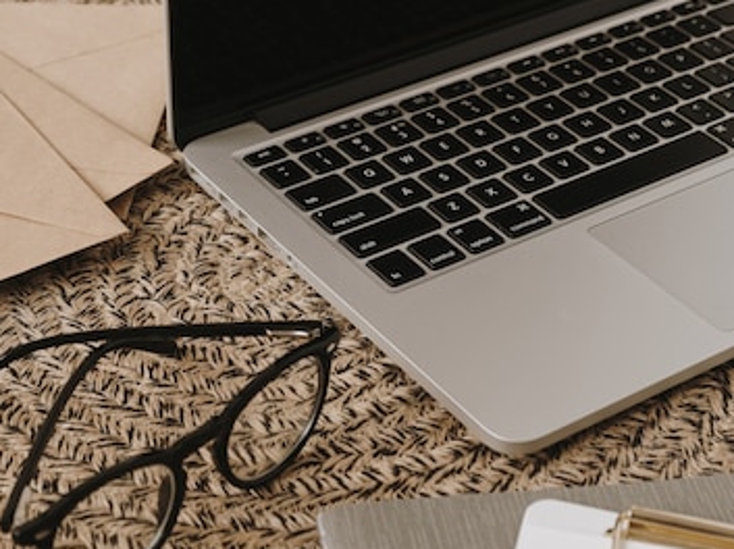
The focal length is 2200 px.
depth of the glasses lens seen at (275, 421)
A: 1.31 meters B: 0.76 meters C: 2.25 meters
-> B
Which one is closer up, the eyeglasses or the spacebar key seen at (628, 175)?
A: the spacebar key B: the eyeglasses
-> B
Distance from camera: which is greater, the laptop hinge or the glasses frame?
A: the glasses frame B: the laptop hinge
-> B
